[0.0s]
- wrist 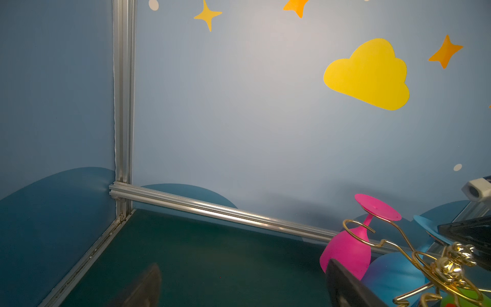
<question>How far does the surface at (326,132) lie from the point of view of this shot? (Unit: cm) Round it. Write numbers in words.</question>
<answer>fifty centimetres</answer>
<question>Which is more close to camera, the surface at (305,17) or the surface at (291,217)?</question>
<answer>the surface at (305,17)</answer>
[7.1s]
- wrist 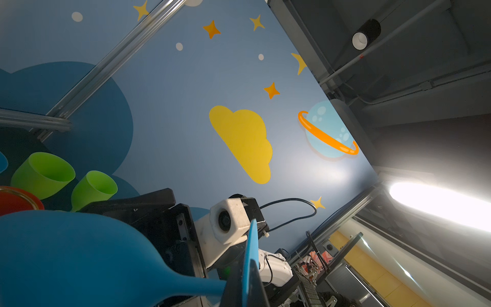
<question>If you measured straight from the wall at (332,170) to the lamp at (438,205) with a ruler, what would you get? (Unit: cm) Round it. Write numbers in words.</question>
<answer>thirty-two centimetres</answer>
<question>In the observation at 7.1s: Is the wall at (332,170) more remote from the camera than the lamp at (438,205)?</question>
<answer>yes</answer>
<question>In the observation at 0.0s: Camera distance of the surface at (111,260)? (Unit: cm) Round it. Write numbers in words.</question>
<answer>forty centimetres</answer>
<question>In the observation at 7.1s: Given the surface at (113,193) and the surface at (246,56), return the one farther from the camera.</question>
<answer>the surface at (246,56)</answer>
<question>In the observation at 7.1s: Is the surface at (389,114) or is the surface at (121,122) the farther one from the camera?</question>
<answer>the surface at (389,114)</answer>
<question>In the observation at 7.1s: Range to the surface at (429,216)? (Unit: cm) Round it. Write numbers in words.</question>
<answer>fifty-five centimetres</answer>
